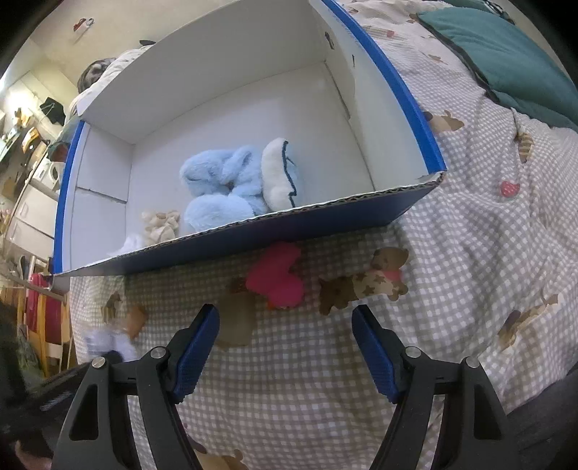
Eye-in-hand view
Query: Say whether the point at (374,210) is located less than 0.2 metres from the camera that shot this.
Result: Yep.
Query: How far does the point at (149,174) lie from the point of view of this shot?
Result: About 0.257 metres.
Query: What is the distance between the camera and the point at (164,244)?
Result: About 0.089 metres.
Query: From the camera, how far is the point at (255,96)?
Result: About 0.219 metres.
Query: How far is the point at (281,336) from the point at (395,310)?
Result: About 0.083 metres.
Query: What's the distance from my viewpoint to the point at (281,336)?
Result: About 0.156 metres.
Query: Camera-wise, the point at (322,206) or the point at (395,310), which is closer?
Result: The point at (322,206).
